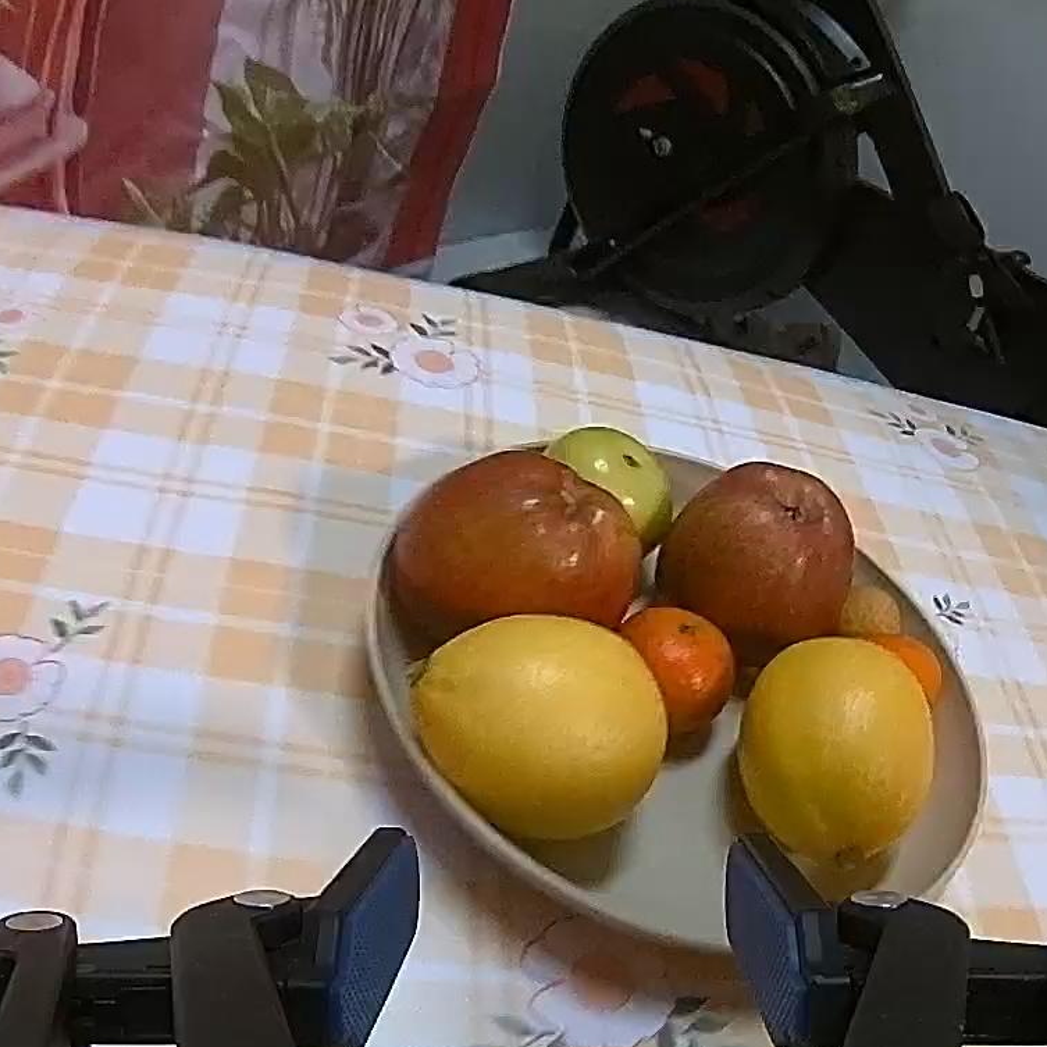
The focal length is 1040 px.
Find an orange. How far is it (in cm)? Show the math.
Location: (693, 661)
Edge pixels: (659, 607), (713, 716)
Size in the image = sqrt((713 - 659)**2 + (716 - 607)**2) = 122 px
Physical size ~ 3.5 cm
Depth = focal length * physical size / size in the image = 1040 * 3.5 / 122 = 29.8 cm
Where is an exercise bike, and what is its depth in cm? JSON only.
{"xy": [715, 114], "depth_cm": 128.4}
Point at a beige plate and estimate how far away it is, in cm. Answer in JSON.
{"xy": [654, 873], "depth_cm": 27.1}
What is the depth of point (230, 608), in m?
0.300
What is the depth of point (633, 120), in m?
1.378
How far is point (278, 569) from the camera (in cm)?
31.7
